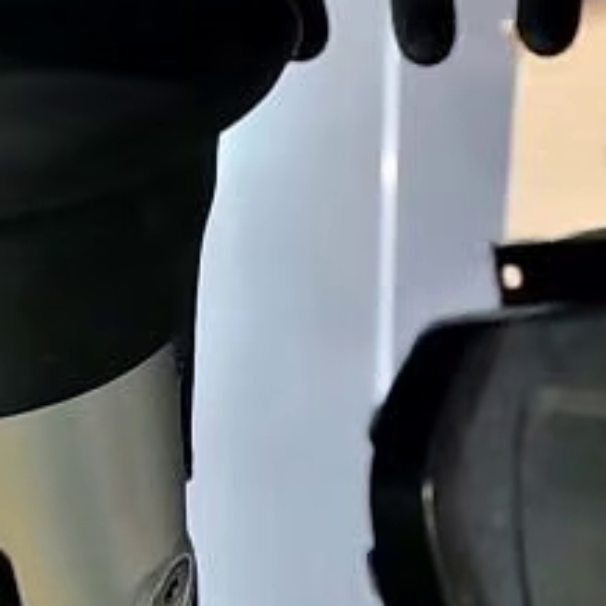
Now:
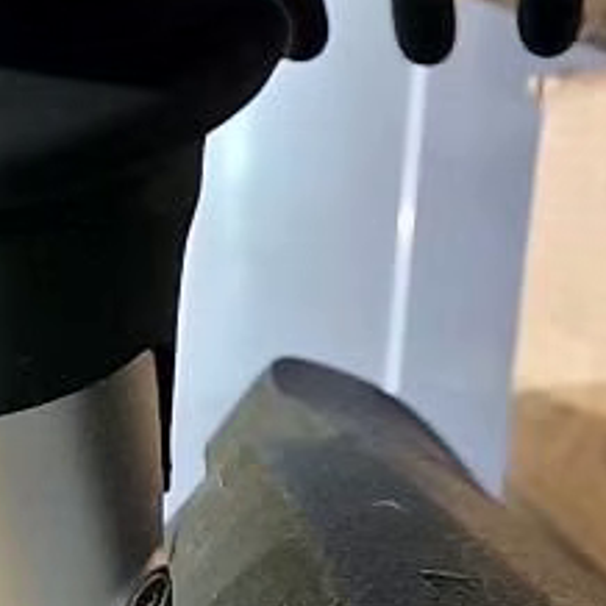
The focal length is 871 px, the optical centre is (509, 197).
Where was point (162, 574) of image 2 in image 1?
on the gripper
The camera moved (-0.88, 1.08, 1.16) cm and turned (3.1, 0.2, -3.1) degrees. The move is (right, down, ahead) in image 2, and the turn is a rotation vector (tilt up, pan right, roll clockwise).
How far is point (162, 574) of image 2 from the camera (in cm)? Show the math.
Same point in image 1: it moves with the camera, so can't triangulate
Estimated depth ≈ 8.1 cm
